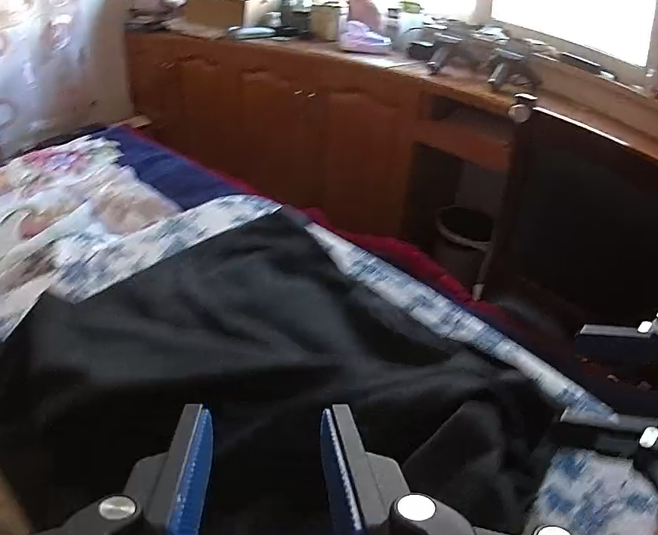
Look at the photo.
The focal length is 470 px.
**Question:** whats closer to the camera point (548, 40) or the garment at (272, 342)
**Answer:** garment at (272, 342)

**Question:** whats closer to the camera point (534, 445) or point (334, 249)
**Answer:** point (534, 445)

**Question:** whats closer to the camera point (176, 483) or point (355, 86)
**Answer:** point (176, 483)

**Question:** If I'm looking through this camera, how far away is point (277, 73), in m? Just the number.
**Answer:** 1.436

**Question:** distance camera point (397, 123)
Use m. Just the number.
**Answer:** 1.262

